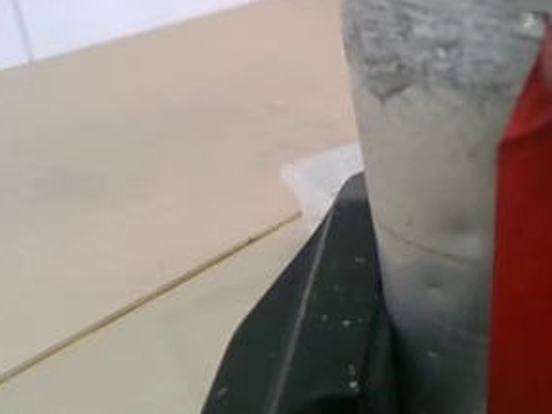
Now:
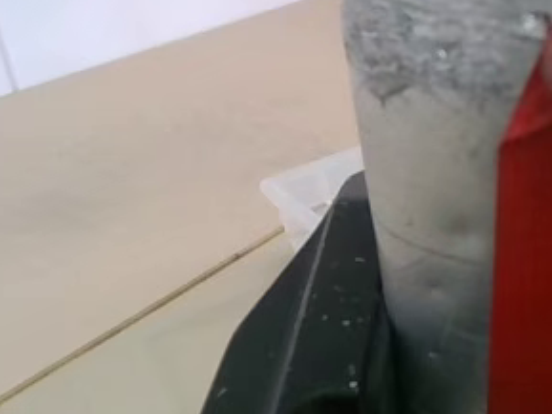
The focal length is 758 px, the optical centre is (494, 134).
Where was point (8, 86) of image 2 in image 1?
[23, 55]
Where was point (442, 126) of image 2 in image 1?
moved
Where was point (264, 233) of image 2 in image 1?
[280, 218]
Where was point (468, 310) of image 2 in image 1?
on the gripper
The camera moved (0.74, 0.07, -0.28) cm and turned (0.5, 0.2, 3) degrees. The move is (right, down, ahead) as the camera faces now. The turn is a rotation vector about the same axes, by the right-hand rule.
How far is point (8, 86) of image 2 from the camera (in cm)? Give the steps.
Same point in image 1: (23, 55)
Lens distortion: too large to triangulate
Depth ≈ 54.7 cm
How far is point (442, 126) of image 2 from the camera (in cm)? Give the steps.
Same point in image 1: it moved, so can't triangulate
Depth ≈ 5.7 cm
